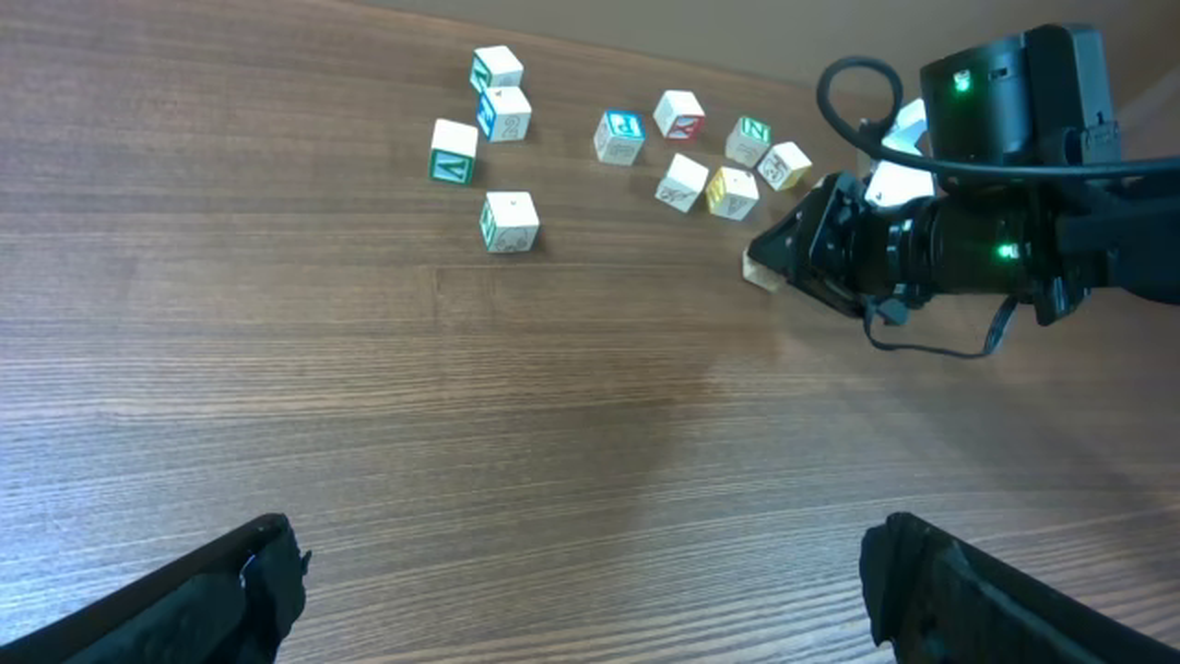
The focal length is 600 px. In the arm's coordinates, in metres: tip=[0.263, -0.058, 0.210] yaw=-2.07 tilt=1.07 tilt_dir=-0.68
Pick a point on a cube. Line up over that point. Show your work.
Cube: pixel (755, 277)
Going straight down, the gripper lands at: (438, 662)
Offset right in the image ~ 0.207 m
Offset up in the image ~ 0.276 m
Image right, in the arm's axes = (cos(yaw), sin(yaw)) = (cos(-2.07), sin(-2.07)) = (-0.479, -0.878)
Image up, in the arm's axes = (-sin(yaw), cos(yaw)) = (0.878, -0.479)
Move = offset right * image right + offset up * image up = 0.207 * (-0.479, -0.878) + 0.276 * (0.878, -0.479) = (0.143, -0.314) m
New position = tip + move = (0.263, -0.058) + (0.143, -0.314) = (0.406, -0.372) m
Distance to move = sqrt(0.143**2 + (-0.314)**2) = 0.345 m
Already lined up (within 0.02 m)? 0.345 >= 0.02, so no
